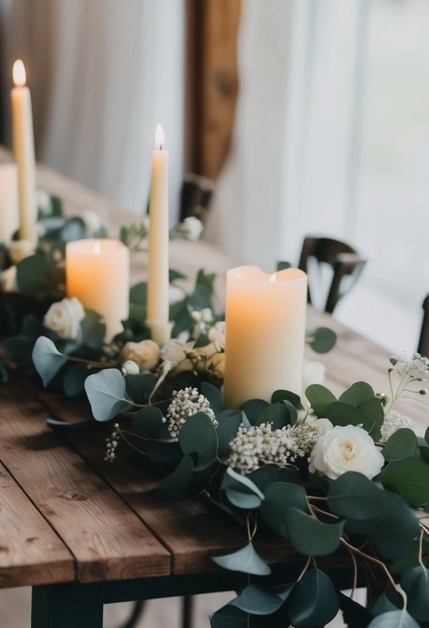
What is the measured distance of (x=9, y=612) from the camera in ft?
8.31

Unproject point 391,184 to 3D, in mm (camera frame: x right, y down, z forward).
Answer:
(564, -413, 3783)

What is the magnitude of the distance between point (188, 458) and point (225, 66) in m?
3.06

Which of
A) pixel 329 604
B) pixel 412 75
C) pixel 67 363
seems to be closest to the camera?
pixel 329 604

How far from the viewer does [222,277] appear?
2.09 meters

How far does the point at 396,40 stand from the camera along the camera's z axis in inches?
146

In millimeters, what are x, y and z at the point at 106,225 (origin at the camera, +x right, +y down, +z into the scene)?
(-191, -157, 2083)

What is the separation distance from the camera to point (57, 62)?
4.51m

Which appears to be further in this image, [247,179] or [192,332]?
[247,179]

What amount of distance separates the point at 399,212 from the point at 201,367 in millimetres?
2463

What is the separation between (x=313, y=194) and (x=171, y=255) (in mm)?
1920

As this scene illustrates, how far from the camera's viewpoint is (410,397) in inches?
57.4

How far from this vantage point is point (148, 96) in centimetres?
414

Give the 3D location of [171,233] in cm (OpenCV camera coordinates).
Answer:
(-7, -13, 189)

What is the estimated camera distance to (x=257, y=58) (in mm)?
4075

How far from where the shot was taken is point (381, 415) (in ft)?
4.03

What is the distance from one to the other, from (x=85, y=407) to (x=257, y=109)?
2743mm

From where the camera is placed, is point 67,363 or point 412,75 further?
point 412,75

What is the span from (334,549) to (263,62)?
10.4 feet

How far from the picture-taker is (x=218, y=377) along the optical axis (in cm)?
139

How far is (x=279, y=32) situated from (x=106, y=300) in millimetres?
2605

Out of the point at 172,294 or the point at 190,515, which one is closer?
the point at 190,515

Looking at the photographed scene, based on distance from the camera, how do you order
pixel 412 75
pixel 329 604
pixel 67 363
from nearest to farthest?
pixel 329 604 → pixel 67 363 → pixel 412 75
